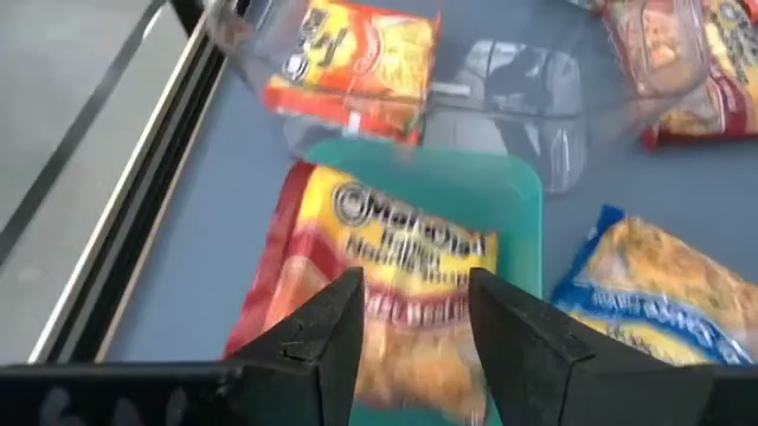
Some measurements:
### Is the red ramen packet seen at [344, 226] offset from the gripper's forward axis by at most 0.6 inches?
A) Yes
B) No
B

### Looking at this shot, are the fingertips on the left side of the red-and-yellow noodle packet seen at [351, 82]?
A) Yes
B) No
B

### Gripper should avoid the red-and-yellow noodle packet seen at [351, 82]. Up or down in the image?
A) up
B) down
B

